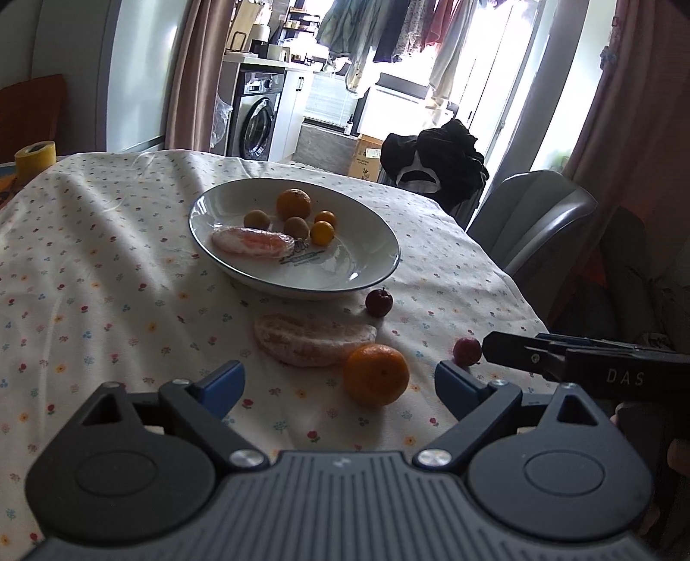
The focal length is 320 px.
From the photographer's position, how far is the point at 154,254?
26.0cm

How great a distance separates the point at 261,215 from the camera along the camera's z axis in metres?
0.308

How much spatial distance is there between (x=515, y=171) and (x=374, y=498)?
55.08 inches

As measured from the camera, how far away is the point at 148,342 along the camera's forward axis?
0.626 ft

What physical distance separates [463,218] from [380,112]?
1753mm

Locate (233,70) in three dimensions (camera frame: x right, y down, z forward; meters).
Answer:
(-0.518, -1.055, 1.237)

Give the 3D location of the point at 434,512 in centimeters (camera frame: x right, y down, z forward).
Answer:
(1.6, 3.8, 4.3)

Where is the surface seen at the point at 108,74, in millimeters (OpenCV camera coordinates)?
(-659, -610, 577)

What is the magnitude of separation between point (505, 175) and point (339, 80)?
6.185 ft

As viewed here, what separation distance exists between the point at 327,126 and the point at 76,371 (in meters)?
2.898

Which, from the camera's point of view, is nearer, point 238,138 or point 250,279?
point 250,279

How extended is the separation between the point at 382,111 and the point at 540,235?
2.223m

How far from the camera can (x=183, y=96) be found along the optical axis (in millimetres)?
944

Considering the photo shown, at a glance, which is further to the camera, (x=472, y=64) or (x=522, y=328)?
(x=472, y=64)

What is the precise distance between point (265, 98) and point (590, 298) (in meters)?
1.988

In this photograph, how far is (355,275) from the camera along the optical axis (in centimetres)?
30.3

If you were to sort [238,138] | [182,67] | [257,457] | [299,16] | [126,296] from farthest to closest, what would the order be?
[299,16] → [238,138] → [182,67] → [126,296] → [257,457]

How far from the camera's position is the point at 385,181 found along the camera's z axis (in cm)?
128.2

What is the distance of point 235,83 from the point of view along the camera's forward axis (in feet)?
4.197

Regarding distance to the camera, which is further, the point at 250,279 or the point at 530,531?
the point at 250,279

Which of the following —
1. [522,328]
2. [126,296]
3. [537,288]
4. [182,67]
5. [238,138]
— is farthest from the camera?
[238,138]

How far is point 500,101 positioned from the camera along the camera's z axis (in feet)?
4.298

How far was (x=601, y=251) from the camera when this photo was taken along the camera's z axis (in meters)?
1.051
